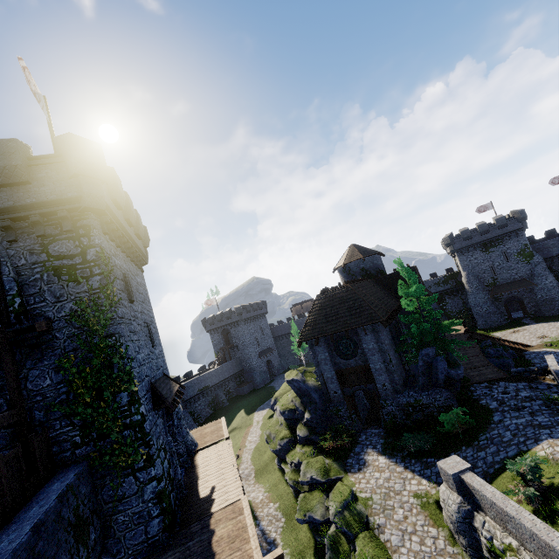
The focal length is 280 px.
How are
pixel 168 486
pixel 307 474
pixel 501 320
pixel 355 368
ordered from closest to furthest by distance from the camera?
pixel 168 486
pixel 307 474
pixel 355 368
pixel 501 320

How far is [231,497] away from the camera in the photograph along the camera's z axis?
40.8 ft

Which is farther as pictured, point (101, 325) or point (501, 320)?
point (501, 320)

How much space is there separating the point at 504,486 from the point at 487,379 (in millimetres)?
8696

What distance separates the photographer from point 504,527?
32.2 ft

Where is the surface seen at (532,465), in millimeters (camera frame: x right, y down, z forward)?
(9429, 6953, 10422)

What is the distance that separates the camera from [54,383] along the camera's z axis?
1084 cm

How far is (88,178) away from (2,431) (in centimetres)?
1035

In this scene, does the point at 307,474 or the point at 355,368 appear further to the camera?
the point at 355,368

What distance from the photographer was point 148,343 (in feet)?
53.7

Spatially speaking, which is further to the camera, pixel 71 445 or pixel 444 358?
pixel 444 358

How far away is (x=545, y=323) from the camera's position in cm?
3975

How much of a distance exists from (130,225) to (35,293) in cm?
771

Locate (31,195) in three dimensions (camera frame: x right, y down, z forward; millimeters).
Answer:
(-10238, -3473, 11516)

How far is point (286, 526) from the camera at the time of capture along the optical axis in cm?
1766

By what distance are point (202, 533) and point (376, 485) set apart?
9839mm

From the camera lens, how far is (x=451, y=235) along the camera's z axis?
4938 centimetres

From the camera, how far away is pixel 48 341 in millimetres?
11070

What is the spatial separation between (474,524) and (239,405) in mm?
41862

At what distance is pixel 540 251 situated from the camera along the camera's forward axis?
46344 mm

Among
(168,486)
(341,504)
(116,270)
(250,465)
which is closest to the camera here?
(168,486)

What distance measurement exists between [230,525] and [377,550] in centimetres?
695

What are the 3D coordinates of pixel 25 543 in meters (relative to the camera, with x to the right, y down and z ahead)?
(-5.67, 5.90, 6.25)
